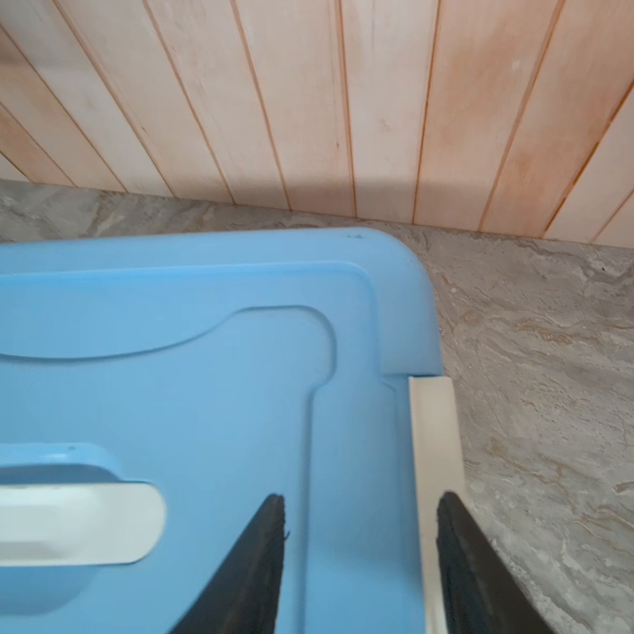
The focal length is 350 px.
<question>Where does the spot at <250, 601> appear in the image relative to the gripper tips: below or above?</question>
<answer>Below</answer>
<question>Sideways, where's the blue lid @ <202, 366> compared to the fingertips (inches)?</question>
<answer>Left: 2.6 in</answer>
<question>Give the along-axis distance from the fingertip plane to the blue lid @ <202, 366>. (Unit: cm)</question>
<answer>About 6.5 cm</answer>
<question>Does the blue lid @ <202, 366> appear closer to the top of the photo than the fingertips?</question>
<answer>Yes</answer>
